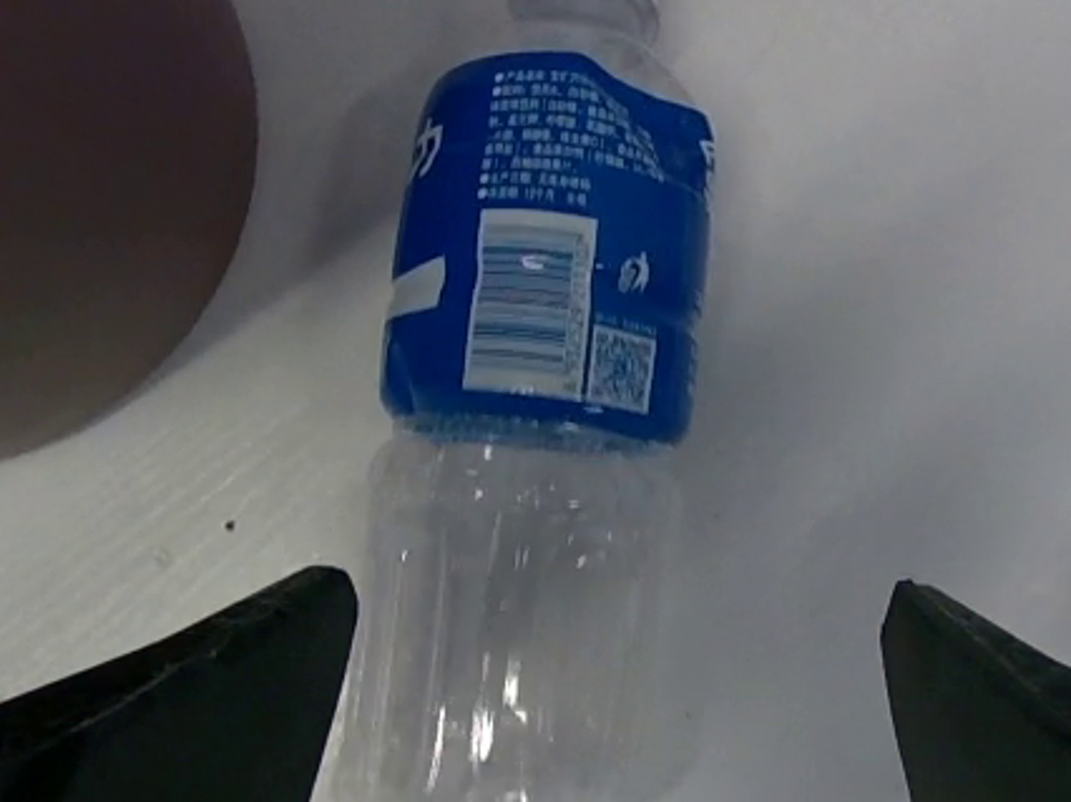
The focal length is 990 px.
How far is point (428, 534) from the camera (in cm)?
23.1
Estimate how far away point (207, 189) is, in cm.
20.5
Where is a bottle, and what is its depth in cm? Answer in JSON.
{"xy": [539, 368], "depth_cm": 17.5}
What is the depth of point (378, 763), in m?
0.23
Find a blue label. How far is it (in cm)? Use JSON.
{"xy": [556, 209], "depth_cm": 17.7}
